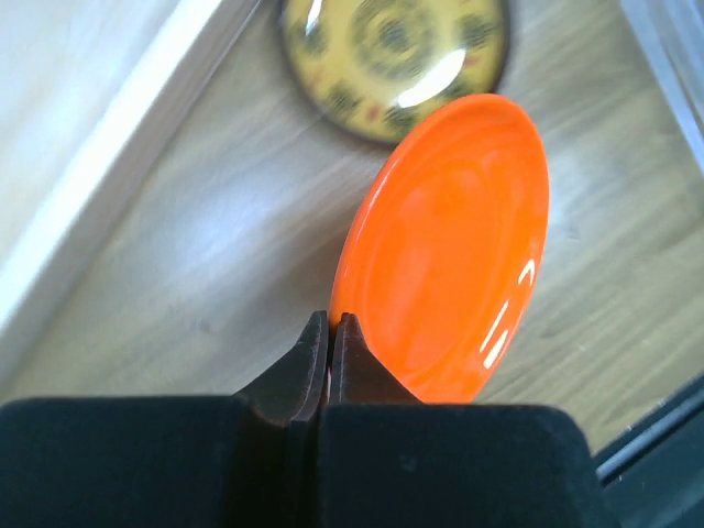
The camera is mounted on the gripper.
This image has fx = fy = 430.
| camera depth of the surface at x=128, y=139 | 21.3 cm |
| the surface at x=455, y=199 depth value | 18.7 cm |
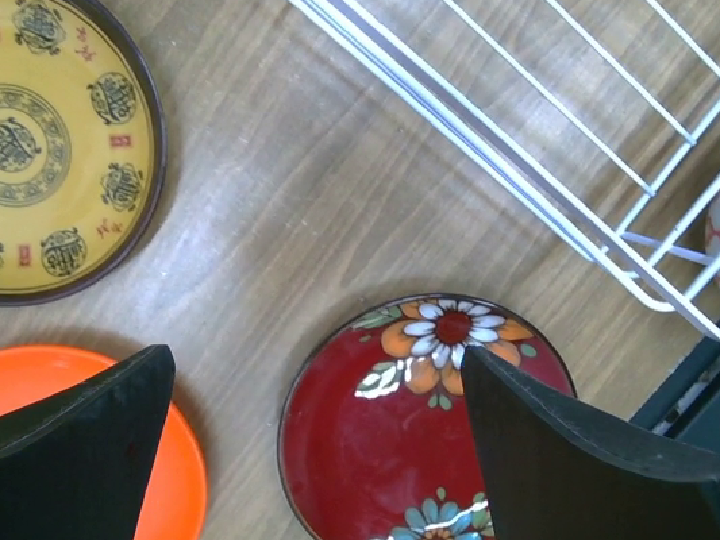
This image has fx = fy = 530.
| camera depth of the surface at x=27, y=363 | 24.8 cm |
| the surface at x=118, y=234 depth value | 24.5 cm |
